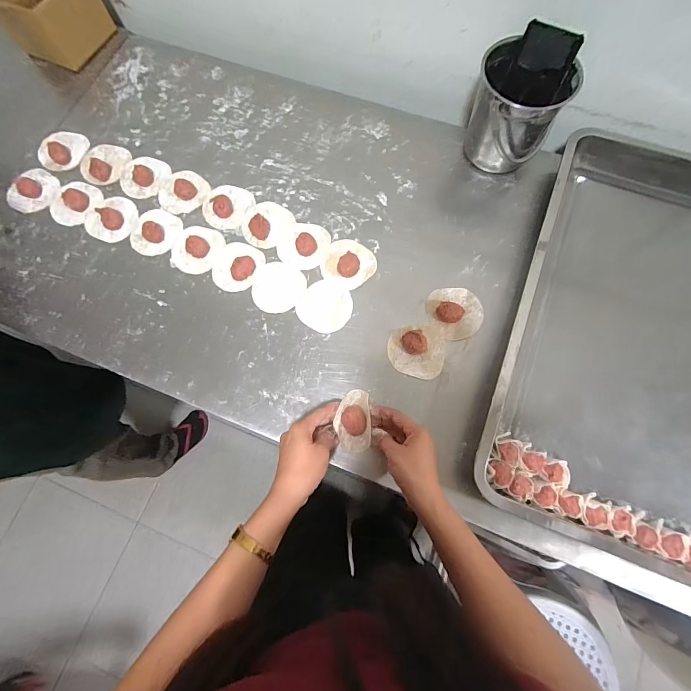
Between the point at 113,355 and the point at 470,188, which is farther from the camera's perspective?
the point at 470,188

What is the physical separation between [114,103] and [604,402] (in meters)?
0.947

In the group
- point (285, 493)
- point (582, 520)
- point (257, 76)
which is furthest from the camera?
point (257, 76)

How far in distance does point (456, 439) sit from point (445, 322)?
16.5cm

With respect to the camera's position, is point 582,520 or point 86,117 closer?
point 582,520

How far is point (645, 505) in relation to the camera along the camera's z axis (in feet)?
1.542

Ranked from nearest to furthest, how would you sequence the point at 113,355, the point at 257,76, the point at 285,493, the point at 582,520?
1. the point at 285,493
2. the point at 582,520
3. the point at 113,355
4. the point at 257,76

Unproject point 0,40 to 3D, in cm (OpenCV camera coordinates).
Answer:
(-65.4, -58.0, 69.0)

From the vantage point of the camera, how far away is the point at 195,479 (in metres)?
1.242

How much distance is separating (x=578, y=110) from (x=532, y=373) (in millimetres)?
446

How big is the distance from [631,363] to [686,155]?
0.349 meters

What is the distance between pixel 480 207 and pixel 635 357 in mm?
318

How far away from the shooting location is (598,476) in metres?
0.479

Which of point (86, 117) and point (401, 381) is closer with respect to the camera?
point (401, 381)

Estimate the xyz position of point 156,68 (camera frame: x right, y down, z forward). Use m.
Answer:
(-0.359, -0.526, 0.689)

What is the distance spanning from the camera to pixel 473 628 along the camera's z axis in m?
0.330

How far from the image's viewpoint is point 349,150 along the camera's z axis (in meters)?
0.629

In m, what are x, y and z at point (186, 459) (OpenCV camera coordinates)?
(-0.541, 0.389, 1.237)

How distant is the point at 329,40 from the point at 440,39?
0.191 metres

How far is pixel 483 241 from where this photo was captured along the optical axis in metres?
0.578

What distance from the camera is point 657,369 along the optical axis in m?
0.514

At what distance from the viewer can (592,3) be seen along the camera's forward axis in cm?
50.8

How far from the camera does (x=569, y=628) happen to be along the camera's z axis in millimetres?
721
